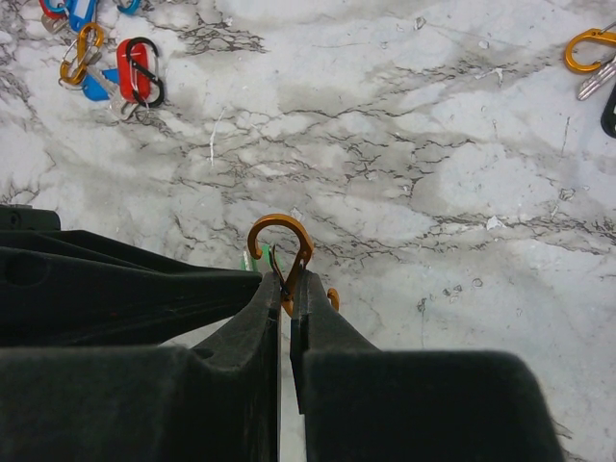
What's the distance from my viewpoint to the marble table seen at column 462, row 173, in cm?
about 23.1 cm
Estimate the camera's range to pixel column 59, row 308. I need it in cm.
about 9.7 cm
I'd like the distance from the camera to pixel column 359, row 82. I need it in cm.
about 24.6 cm
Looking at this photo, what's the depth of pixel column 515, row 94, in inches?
about 8.8 in
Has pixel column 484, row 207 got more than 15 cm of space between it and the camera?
yes
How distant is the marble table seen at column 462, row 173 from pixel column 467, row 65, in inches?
about 2.6 in
